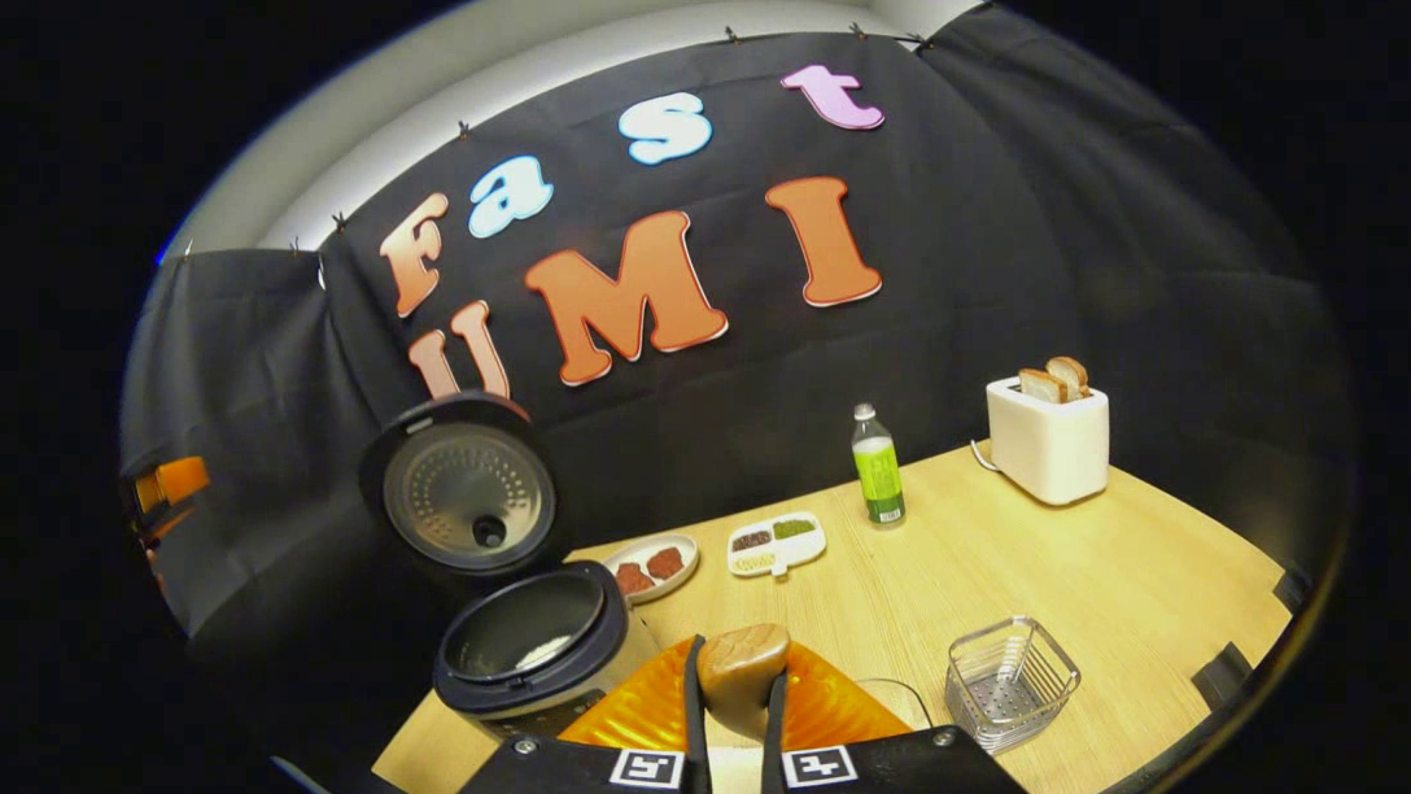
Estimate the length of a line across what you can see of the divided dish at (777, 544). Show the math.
Physical size ≈ 17.3 cm
Edges: (727, 561), (825, 532)
Size in pixels = √((825 − 727)² + (561 − 532)²) = 102 px
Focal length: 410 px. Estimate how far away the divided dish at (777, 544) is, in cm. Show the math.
Distance from the camera = focal length × physical size / size in pixels = 410 × 17.3 / 102 = 69.5 cm
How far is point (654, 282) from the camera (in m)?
0.764
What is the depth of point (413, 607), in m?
0.796
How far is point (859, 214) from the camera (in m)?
0.684
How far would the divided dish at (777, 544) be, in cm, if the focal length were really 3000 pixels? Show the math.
Distance from the camera = focal length × physical size / size in pixels = 3000 × 17.3 / 102 = 508.8 cm
